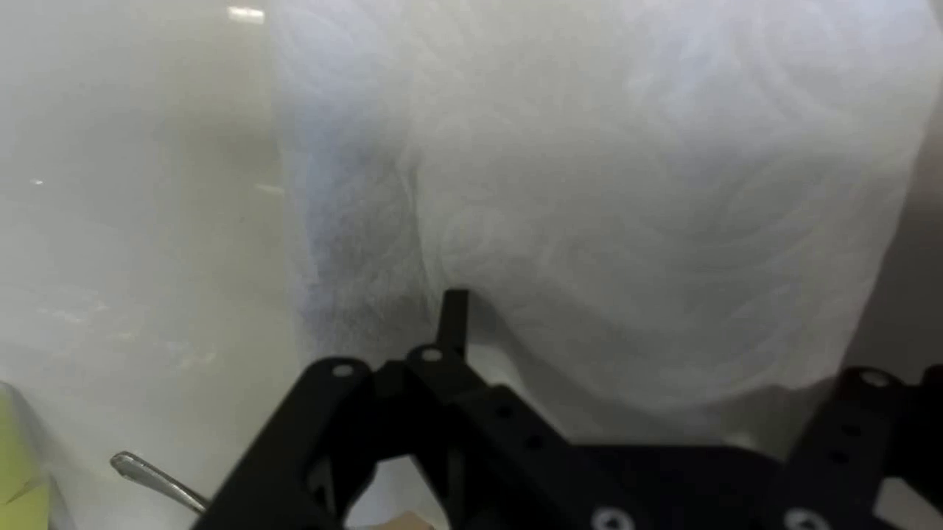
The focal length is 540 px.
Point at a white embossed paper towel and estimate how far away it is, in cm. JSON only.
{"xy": [625, 183], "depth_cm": 13.8}
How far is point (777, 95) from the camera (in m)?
0.119
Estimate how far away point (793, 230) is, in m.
0.130
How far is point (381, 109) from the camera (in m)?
0.147
